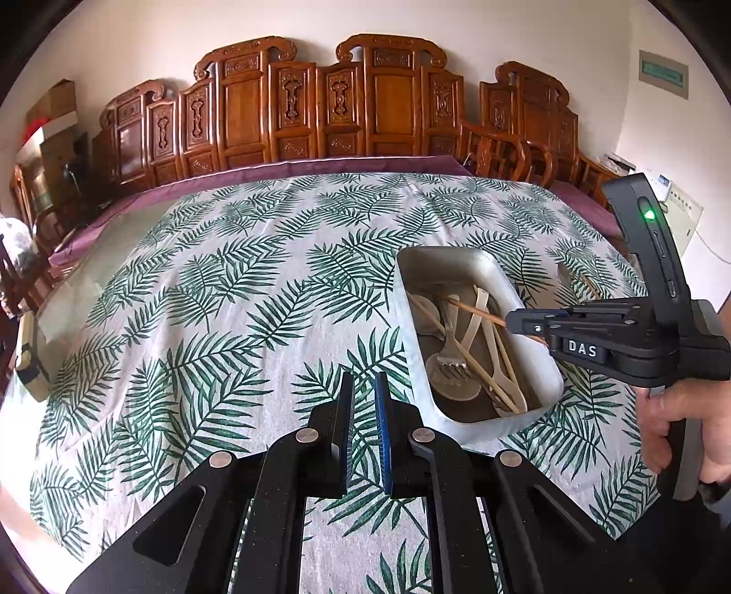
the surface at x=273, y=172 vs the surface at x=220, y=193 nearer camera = surface at x=220, y=193
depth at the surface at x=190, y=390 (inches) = 9
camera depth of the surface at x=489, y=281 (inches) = 12
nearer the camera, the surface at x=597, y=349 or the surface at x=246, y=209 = surface at x=597, y=349
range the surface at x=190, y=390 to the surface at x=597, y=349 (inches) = 13
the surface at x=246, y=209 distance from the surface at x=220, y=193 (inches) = 6
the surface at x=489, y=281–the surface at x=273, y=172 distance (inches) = 39
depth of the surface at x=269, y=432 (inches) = 8
